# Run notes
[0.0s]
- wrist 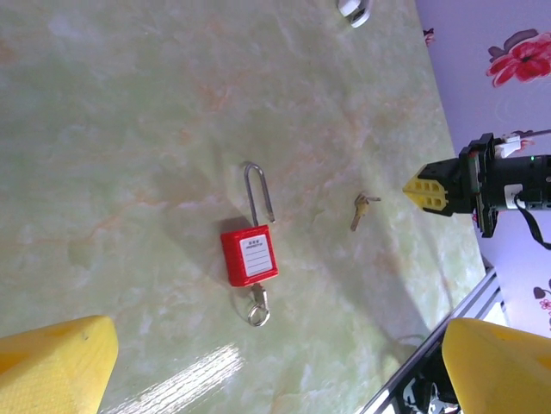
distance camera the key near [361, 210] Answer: From where the picture was taken, the key near [361, 210] is about 422 millimetres away.
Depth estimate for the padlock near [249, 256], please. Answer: Looking through the camera, the padlock near [249, 256] is about 278 millimetres away.
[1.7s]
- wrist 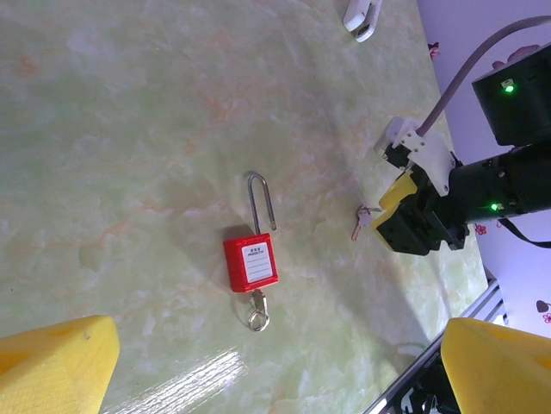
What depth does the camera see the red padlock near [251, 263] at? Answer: The red padlock near [251, 263] appears at a camera distance of 288 millimetres.
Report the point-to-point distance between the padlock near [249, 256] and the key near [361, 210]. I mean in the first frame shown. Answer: In the real scene, the padlock near [249, 256] and the key near [361, 210] are separated by 197 millimetres, point to point.
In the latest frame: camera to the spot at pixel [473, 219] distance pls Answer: Relative to the camera, the spot at pixel [473, 219] sits at a depth of 318 millimetres.
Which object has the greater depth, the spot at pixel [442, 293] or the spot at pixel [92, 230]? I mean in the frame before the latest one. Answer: Between the spot at pixel [442, 293] and the spot at pixel [92, 230], the greater distance from the camera belongs to the spot at pixel [442, 293].
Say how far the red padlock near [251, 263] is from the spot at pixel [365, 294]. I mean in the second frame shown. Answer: The straight-line distance between the red padlock near [251, 263] and the spot at pixel [365, 294] is 186 millimetres.
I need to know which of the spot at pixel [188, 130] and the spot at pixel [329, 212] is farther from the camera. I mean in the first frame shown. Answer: Depth comparison of the spot at pixel [188, 130] and the spot at pixel [329, 212]: the farther is the spot at pixel [329, 212].
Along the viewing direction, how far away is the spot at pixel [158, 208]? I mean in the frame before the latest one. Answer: The camera's distance to the spot at pixel [158, 208] comes out to 256 millimetres.
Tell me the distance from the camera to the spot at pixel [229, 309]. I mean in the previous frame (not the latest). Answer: The distance from the camera to the spot at pixel [229, 309] is 280 millimetres.
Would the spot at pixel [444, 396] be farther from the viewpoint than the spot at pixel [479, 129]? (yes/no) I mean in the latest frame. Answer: no
